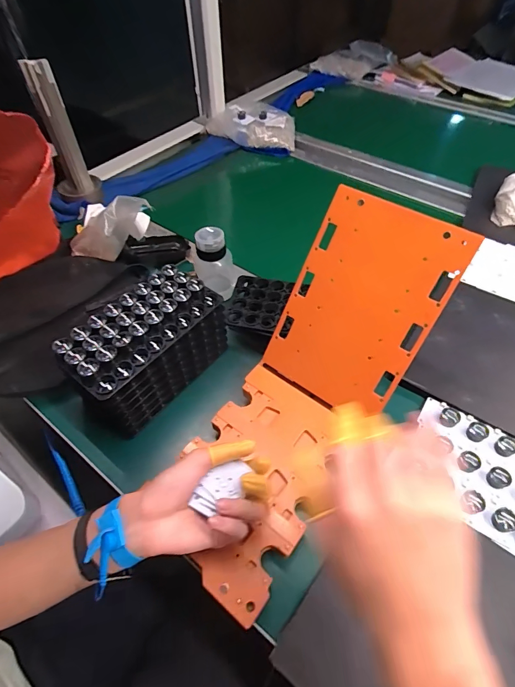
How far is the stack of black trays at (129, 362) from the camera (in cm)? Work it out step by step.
Endpoints: (84, 405), (212, 290)
Physical size ≈ 22.5 cm
Size in the image = √((212 - 84)² + (405 - 290)²) = 172 px
Focal length ≈ 370 px
Depth = focal length × physical size / size in the image = 370 × 22.5 / 172 = 48.4 cm
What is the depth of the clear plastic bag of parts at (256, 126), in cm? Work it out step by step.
Endpoints: (205, 126), (295, 133)
Physical size ≈ 23.5 cm
Size in the image = √((295 - 205)² + (133 - 126)²) = 90 px
Depth = focal length × physical size / size in the image = 370 × 23.5 / 90 = 96.6 cm
